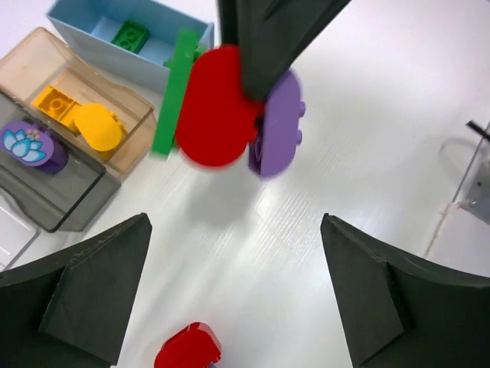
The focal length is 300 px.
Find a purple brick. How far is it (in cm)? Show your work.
Location: (29, 146)
Edges: (23, 163), (42, 131)
Size in pixels = √((42 − 23)² + (163 − 131)²) = 37 px
True size ≈ 4.0 cm
Depth = focal length × true size / size in pixels = 300 × 4.0 / 37 = 32.4 cm
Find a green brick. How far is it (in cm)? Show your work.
Location: (130, 34)
Edges: (119, 30), (144, 43)
Size in pixels = √((144 − 119)² + (43 − 30)²) = 28 px
True size ≈ 3.6 cm
Depth = focal length × true size / size in pixels = 300 × 3.6 / 28 = 38.6 cm
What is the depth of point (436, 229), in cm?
38.3
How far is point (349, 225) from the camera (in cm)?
12.3
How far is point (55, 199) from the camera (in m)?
0.35
